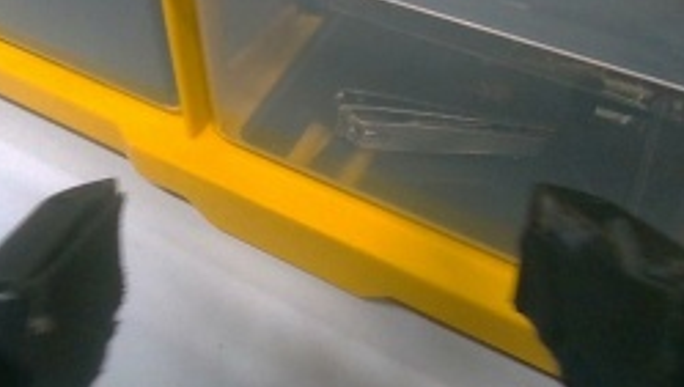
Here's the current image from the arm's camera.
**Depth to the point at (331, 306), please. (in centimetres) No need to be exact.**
16 centimetres from the camera.

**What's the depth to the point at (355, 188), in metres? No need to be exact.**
That's 0.15 metres.

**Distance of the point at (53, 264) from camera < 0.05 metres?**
no

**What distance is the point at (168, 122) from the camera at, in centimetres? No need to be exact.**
It's about 16 centimetres away.

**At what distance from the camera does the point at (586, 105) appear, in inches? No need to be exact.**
Its depth is about 4 inches.

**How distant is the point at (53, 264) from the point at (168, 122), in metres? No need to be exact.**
Roughly 0.10 metres in a straight line.

